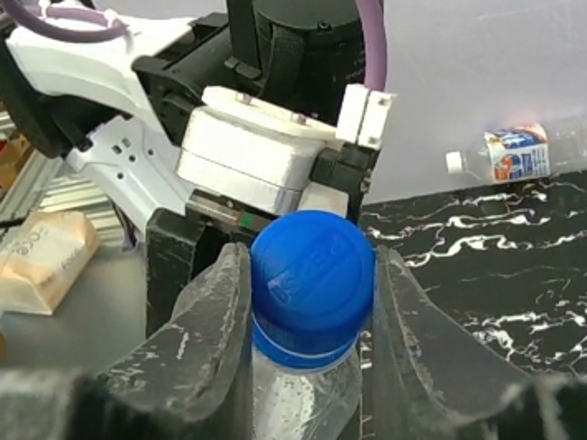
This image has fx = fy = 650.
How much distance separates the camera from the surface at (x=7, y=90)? 51.4 cm
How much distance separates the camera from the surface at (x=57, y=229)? 91.7 cm
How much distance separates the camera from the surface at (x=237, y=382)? 8.7 cm
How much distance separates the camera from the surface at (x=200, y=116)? 20.7 cm
